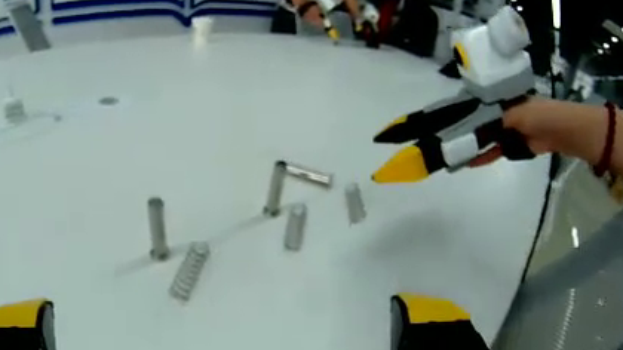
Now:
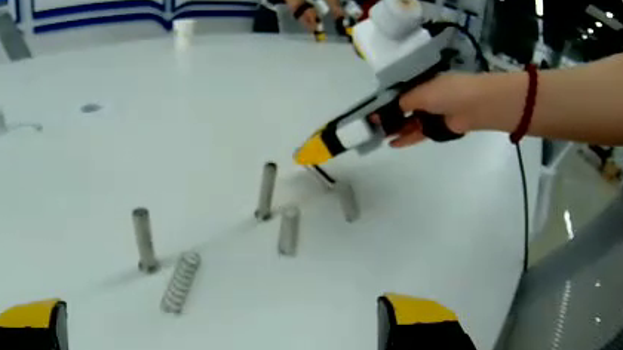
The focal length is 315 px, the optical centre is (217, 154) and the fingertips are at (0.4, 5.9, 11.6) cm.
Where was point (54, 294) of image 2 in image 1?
[51, 289]
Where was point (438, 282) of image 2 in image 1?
[439, 283]
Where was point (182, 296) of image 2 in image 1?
[190, 284]
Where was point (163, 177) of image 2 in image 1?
[178, 169]
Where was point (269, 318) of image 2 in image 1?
[272, 309]
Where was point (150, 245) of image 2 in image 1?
[163, 234]
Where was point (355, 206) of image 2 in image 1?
[361, 208]
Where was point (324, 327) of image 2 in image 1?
[326, 321]
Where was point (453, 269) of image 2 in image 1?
[454, 271]
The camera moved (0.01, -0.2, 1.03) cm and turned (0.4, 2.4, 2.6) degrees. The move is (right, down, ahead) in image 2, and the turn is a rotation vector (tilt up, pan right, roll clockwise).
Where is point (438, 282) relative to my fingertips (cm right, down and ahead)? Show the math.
Match in image 1: (439, 283)
Lens distortion: too large to triangulate
Depth ≈ 21.4 cm
Right of the camera ≈ 19.9 cm
Down from the camera ≈ 11.5 cm
From the fingertips = (right, down, depth) - fingertips = (19.9, 11.5, 21.4) - (0.4, 5.9, 11.6) = (19.5, 5.6, 9.8) cm
Between the fingers? no
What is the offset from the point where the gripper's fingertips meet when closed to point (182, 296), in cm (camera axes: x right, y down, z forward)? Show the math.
Match in image 1: (190, 284)
Lens distortion: small
With the camera's turn undone = (190, 284) rotated by (-0.4, -2.4, -2.6) degrees = (183, 289)
Parallax in y = 289 - 296 = -7 px, too small to triangulate
Depth ≈ 21.1 cm
Right of the camera ≈ -2.5 cm
Down from the camera ≈ 10.3 cm
From the fingertips = (right, down, depth) - fingertips = (-2.5, 10.3, 21.1) - (0.4, 5.9, 11.6) = (-2.9, 4.4, 9.5) cm
Between the fingers? no
